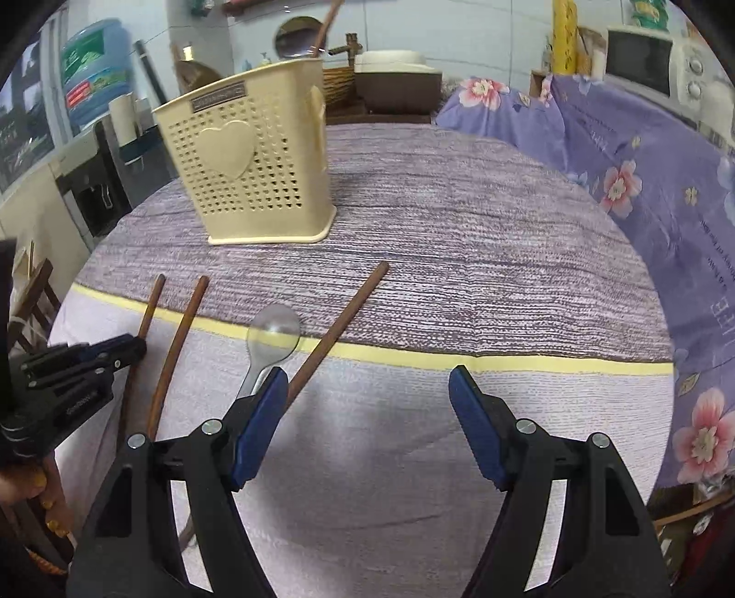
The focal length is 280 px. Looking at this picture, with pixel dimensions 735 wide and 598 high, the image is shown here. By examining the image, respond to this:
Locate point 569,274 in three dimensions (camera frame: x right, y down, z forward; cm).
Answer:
(16.7, -1.8, 19.0)

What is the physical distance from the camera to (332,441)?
0.428 feet

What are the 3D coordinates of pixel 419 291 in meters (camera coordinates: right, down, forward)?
(0.036, -0.004, 0.197)

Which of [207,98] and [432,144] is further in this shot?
[432,144]

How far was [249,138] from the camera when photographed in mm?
172

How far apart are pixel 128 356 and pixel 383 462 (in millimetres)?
183

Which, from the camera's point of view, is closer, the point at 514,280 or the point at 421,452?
the point at 421,452

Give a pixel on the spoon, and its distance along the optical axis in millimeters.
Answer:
[271, 336], 177 millimeters

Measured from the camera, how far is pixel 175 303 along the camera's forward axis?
20.6 centimetres

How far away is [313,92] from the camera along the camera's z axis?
0.17m

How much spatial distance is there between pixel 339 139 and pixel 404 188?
250 mm

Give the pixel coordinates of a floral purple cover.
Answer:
(643, 184)

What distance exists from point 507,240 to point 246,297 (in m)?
0.23

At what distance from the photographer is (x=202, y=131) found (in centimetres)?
16.5

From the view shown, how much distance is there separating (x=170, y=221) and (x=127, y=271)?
10.1 cm

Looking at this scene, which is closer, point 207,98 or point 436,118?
point 207,98

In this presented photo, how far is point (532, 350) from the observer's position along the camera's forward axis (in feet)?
0.50

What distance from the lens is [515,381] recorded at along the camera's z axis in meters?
0.14

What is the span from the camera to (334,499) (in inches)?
4.30
